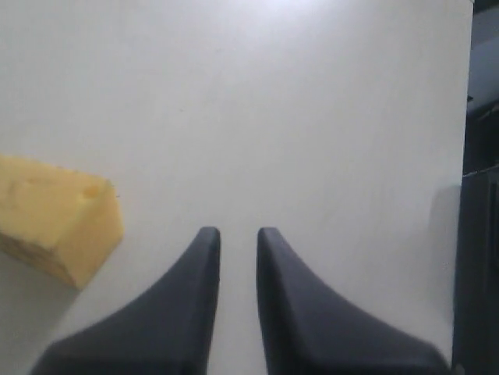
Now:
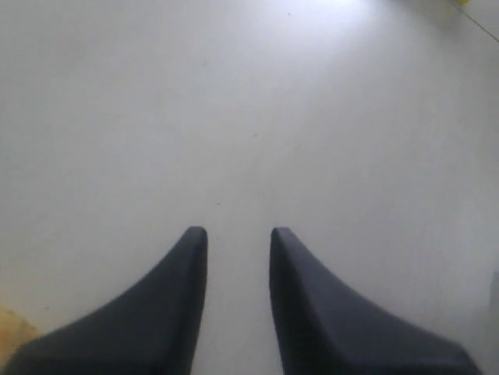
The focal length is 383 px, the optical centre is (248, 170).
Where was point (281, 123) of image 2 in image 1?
[235, 46]
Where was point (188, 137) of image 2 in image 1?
[143, 52]
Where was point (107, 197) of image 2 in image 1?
[65, 99]
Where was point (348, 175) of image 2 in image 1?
[298, 96]
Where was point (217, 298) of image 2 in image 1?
[174, 192]
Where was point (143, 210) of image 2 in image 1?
[100, 113]
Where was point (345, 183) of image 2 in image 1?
[294, 102]
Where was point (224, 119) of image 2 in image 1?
[179, 38]
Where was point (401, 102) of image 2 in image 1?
[351, 35]
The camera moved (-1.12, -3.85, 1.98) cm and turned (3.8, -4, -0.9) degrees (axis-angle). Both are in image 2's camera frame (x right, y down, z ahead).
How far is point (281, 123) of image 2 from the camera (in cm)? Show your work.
Same point in image 1: (235, 46)
Lens distortion: small
Without the rotation = (235, 46) rotated by (-3.8, 4, 0.9) degrees = (263, 74)
Disparity in y = 74 - 123 = -49 px
Pixels from centre = 74 - 170 = -96 px
Depth = (focal length × move down - pixels from centre × move ahead) / disparity = (383 × (-3.85) - (-96) × 1.98) / (-49) = (-1474.55 - (-190.08)) / (-49) = -1284.47 / (-49) = 26.2 cm
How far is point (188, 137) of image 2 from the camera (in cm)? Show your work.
Same point in image 1: (143, 52)
Lens distortion: small
Without the rotation = (143, 52) rotated by (-3.8, 4, 0.9) degrees = (174, 80)
Disparity in y = 80 - 137 = -57 px
Pixels from centre = 80 - 170 = -90 px
Depth = (focal length × move down - pixels from centre × move ahead) / disparity = (383 × (-3.85) - (-90) × 1.98) / (-57) = (-1474.55 - (-178.2)) / (-57) = -1296.35 / (-57) = 22.7 cm
